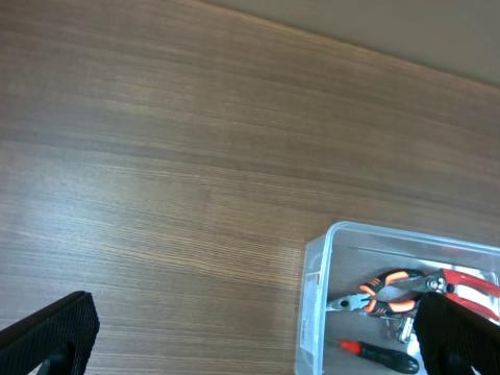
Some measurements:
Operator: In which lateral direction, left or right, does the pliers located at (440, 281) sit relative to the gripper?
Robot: right
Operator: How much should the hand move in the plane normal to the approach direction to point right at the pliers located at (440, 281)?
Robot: 9.1 inches to the right, then 8.9 inches down
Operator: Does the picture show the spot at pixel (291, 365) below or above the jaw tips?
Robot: below
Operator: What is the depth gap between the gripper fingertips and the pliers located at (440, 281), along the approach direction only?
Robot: 10.5 inches
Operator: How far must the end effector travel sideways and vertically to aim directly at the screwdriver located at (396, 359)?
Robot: 6.5 inches to the right, then 11.5 inches down
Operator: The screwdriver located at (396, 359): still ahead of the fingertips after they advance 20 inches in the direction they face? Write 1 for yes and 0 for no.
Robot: 0
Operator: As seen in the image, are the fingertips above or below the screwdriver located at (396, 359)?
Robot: above
